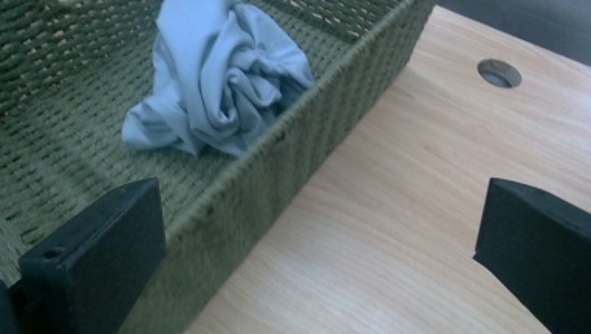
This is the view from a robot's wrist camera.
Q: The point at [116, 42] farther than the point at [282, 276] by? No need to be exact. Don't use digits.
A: one hundred eight millimetres
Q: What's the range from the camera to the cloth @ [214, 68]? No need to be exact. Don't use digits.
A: two hundred twenty-five millimetres
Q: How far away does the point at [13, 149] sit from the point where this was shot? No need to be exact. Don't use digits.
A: two hundred eighty-one millimetres
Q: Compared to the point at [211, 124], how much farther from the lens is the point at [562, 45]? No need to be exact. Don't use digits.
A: one thousand two hundred twenty-six millimetres
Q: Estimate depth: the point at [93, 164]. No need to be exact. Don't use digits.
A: two hundred seventy-nine millimetres
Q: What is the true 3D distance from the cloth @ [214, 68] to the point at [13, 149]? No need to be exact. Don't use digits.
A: two hundred two millimetres
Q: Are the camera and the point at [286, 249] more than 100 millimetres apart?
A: yes
